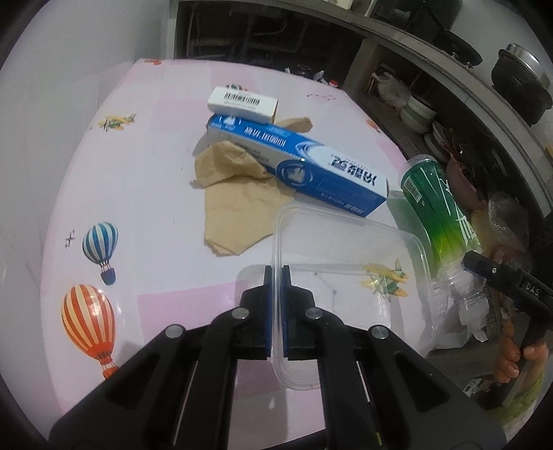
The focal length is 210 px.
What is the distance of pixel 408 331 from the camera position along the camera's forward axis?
0.165 metres

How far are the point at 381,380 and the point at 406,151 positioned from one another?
34.79 inches

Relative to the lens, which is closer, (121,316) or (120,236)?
(121,316)

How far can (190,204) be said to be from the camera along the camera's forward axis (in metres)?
0.183

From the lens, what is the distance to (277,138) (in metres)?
0.186

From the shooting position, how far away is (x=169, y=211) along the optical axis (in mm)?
174

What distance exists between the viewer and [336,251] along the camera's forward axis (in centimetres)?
19.5

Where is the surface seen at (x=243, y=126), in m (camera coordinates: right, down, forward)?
(-0.032, -0.086, 0.182)

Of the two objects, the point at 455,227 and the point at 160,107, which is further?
the point at 160,107

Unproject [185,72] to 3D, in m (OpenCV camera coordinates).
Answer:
(-0.190, -0.305, 0.328)

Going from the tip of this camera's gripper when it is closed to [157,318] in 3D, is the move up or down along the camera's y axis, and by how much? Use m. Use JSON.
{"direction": "down", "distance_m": 0.036}

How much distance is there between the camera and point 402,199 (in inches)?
10.71

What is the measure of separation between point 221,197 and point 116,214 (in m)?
0.105

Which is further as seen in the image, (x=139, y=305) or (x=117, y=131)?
(x=117, y=131)

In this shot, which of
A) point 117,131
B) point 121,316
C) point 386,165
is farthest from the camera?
point 386,165

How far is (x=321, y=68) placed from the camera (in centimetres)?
113.4

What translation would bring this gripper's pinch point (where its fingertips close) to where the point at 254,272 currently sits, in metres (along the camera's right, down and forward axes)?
(-0.018, 0.007, 0.037)

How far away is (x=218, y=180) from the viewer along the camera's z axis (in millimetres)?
199

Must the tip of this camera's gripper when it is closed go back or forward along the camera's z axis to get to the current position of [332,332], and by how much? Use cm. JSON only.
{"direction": "back", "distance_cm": 6.6}

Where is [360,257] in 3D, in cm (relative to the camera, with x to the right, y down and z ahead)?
(8.2, 3.7, 19.9)

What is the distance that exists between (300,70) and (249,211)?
1.146 metres

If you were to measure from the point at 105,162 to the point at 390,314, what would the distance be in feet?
1.136

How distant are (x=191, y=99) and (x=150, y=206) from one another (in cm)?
20.6

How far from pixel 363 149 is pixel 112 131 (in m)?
0.378

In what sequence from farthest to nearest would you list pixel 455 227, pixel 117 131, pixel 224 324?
pixel 117 131 > pixel 455 227 > pixel 224 324

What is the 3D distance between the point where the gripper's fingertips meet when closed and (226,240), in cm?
6.3

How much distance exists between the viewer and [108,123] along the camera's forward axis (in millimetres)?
209
